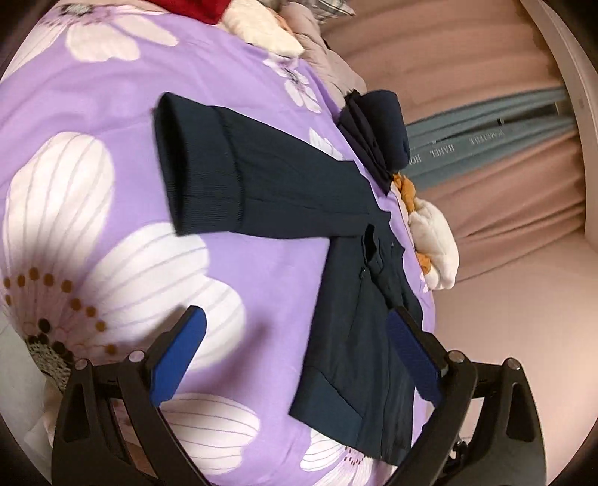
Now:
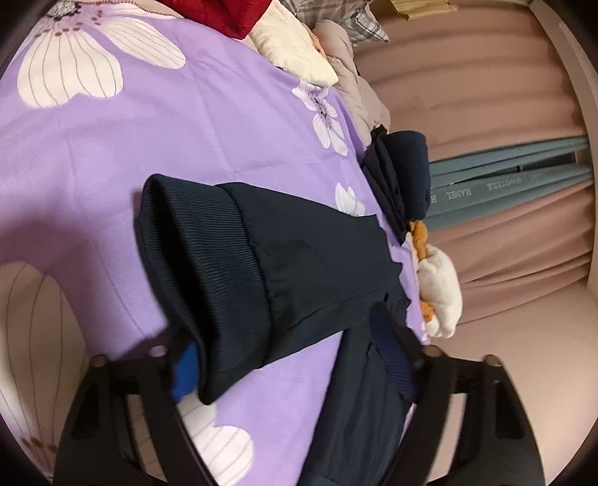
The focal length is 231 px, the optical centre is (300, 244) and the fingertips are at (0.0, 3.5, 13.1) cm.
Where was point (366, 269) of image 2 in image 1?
[346, 195]
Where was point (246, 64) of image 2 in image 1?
[222, 42]
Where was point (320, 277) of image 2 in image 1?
[297, 182]
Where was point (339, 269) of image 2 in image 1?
[316, 184]
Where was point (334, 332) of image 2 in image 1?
[317, 234]
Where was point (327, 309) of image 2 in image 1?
[304, 209]
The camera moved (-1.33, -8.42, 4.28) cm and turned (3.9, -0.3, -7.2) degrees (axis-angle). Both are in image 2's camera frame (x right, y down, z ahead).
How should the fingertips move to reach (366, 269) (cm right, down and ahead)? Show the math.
In image 1: (346, 195)
Lens distortion: small
With the camera's turn undone = (346, 195) rotated by (-3.9, 0.3, 7.2) degrees = (351, 217)
Disparity in y = 217 - 269 = -52 px
Pixels from centre = 217 - 244 = -27 px
Depth = (focal length * move down - pixels from centre * move ahead) / disparity = (231 * (-8.42) - (-27) * 4.28) / (-52) = (-1945.02 - (-115.56)) / (-52) = -1829.46 / (-52) = 35.2 cm
Right of the camera ≈ 10.5 cm
Down from the camera ≈ 3.9 cm
Offset = (right, down, depth) - fingertips = (10.5, 3.9, 35.2) - (0.0, 3.5, 13.1) = (10.5, 0.4, 22.1) cm
Between the fingers? no
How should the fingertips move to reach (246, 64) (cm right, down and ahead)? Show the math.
In image 1: (222, 42)
Lens distortion: too large to triangulate
Depth ≈ 20.8 cm
Right of the camera ≈ -6.4 cm
Down from the camera ≈ -21.5 cm
Offset = (right, down, depth) - fingertips = (-6.4, -21.5, 20.8) - (0.0, 3.5, 13.1) = (-6.4, -25.0, 7.7) cm
Between the fingers? no
